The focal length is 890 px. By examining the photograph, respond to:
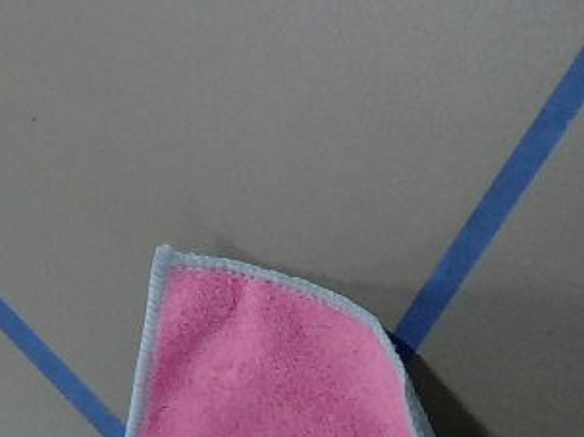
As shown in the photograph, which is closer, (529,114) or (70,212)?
(529,114)

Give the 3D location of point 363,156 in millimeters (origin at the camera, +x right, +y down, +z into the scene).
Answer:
(24, -21, 304)

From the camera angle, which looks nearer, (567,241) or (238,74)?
(567,241)

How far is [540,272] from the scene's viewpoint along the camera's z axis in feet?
0.88

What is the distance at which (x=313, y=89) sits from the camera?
0.32 meters

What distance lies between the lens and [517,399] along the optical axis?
26.6 centimetres

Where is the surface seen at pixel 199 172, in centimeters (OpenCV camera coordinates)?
(-3.4, -1.7, 34.0)

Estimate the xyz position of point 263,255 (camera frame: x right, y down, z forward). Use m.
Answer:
(-0.010, 0.013, 0.321)

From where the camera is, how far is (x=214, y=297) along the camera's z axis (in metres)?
0.33

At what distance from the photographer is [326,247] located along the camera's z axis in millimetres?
308

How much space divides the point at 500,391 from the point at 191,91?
16.3cm

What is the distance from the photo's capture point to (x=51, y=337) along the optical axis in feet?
1.22

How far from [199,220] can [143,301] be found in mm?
40

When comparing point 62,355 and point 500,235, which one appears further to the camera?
point 62,355

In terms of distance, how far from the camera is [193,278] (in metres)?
0.33

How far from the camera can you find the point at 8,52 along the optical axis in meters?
0.40

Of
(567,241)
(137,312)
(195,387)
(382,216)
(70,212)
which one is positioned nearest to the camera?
(567,241)

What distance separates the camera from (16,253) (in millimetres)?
387

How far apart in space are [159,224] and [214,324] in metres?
0.05

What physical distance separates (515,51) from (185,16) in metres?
0.13

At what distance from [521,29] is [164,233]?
153 millimetres

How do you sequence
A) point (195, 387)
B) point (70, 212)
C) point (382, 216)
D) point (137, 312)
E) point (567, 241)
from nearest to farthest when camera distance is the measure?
1. point (567, 241)
2. point (382, 216)
3. point (195, 387)
4. point (137, 312)
5. point (70, 212)

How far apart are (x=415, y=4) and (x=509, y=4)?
1.32 inches
